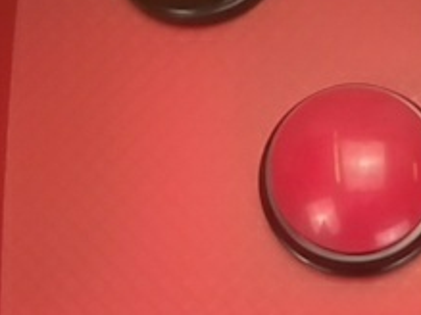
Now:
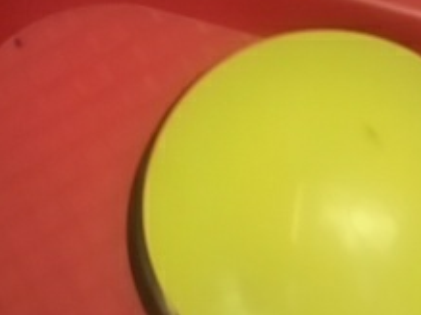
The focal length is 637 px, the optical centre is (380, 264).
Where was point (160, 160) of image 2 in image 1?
out of view
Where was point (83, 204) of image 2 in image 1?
out of view
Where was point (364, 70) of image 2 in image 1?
out of view
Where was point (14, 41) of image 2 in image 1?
out of view
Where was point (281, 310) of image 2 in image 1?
out of view
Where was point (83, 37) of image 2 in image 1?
out of view
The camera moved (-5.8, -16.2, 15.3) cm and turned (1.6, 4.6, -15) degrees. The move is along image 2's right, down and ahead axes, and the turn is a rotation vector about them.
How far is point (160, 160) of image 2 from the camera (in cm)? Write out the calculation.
Same point in image 1: out of view, so can't triangulate
Depth ≈ 11.7 cm
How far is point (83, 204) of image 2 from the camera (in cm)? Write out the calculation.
Same point in image 1: out of view, so can't triangulate
Depth ≈ 14.6 cm
